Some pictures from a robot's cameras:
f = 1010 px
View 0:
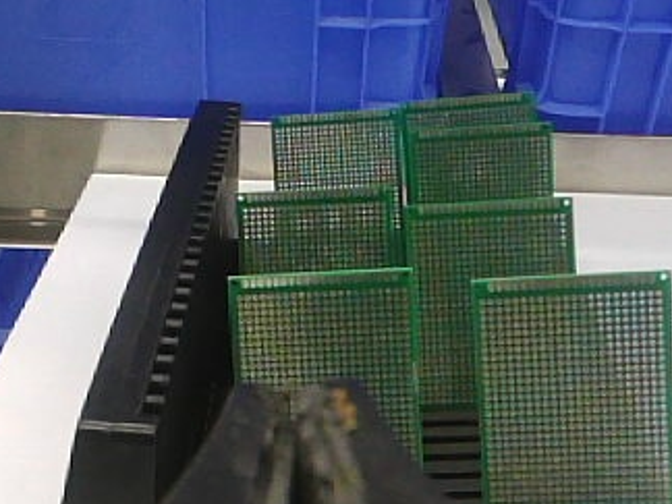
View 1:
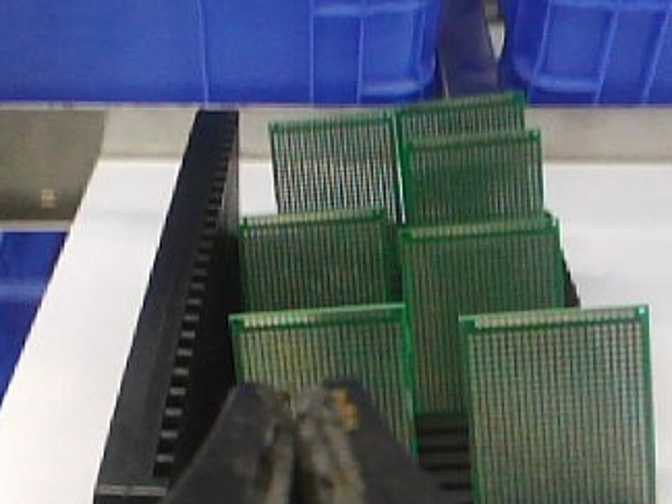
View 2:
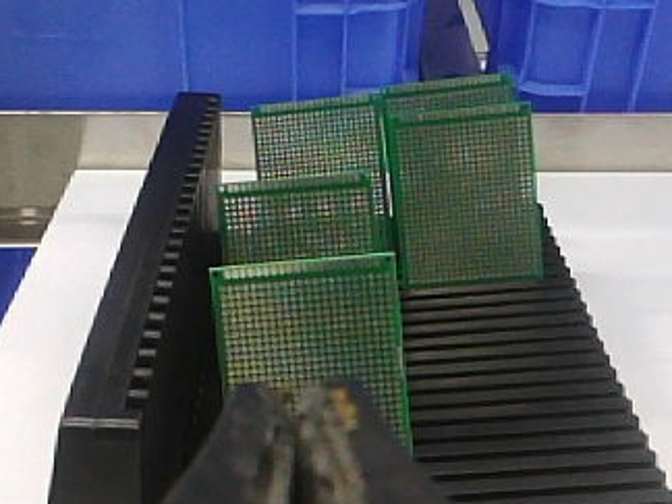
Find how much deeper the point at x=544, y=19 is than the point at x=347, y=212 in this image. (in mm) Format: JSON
{"result_mm": 196}
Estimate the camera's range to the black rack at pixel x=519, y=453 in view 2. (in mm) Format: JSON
{"result_mm": 340}
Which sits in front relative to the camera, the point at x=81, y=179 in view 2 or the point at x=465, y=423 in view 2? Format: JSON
{"result": "point at x=465, y=423 in view 2"}
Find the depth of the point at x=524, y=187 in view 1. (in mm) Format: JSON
{"result_mm": 450}
